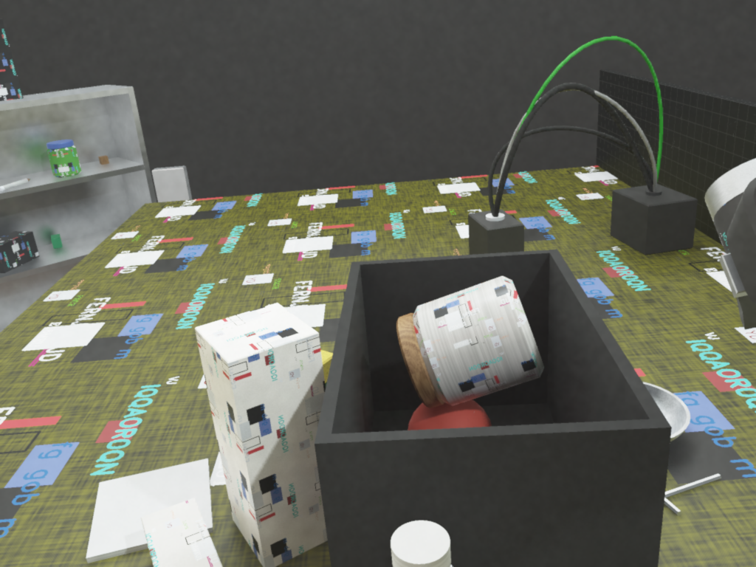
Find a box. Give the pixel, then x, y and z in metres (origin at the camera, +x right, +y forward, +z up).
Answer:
[268,426], at (-0.079, 0.487, -0.103)

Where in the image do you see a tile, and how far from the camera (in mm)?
[142, 500], 608 mm

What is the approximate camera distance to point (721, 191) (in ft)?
1.216

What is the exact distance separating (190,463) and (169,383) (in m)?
0.184

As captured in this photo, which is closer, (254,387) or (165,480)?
(254,387)

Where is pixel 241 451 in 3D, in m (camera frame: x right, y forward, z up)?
(-0.099, 0.490, -0.122)

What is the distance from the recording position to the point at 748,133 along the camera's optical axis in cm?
99.6

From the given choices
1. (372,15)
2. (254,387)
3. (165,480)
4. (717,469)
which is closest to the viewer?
(254,387)

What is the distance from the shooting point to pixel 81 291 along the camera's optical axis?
113.5cm

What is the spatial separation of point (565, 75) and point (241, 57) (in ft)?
4.842

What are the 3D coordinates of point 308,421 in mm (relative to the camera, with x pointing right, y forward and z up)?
(-52, 505, -103)

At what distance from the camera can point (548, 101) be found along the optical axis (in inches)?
120.81

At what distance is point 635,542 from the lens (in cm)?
40.5

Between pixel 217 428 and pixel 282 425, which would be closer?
pixel 282 425

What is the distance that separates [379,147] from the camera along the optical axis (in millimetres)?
3212

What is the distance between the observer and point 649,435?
0.376 metres

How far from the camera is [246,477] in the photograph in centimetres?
49.5

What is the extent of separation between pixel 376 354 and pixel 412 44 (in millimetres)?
2604

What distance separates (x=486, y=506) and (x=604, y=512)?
0.228 feet
